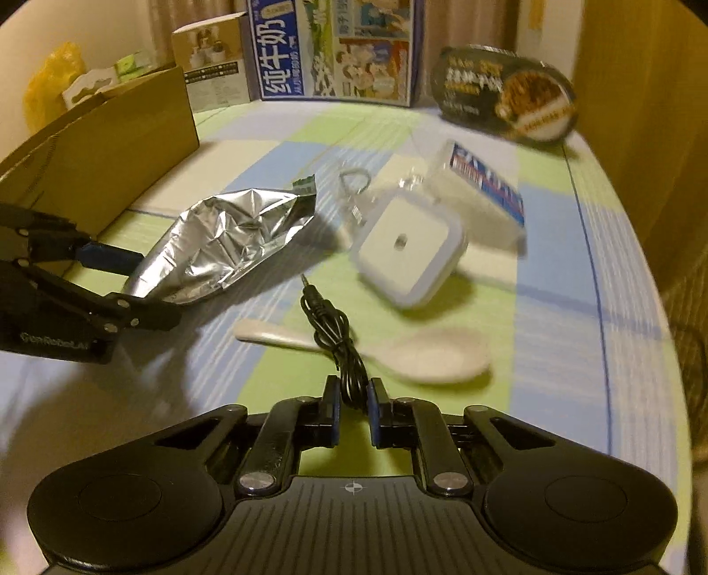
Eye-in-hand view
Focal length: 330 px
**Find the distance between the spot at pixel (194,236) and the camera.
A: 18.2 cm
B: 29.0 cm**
A: 18.2 cm

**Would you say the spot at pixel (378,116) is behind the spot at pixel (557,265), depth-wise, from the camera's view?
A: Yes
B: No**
A: Yes

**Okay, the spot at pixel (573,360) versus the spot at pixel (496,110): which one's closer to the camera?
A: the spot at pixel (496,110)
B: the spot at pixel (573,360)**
B: the spot at pixel (573,360)

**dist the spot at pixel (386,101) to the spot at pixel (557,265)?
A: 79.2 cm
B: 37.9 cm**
B: 37.9 cm

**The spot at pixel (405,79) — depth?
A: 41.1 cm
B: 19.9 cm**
A: 41.1 cm

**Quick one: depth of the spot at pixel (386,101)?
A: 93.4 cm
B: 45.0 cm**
B: 45.0 cm

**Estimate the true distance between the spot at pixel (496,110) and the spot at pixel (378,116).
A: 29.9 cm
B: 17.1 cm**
B: 17.1 cm

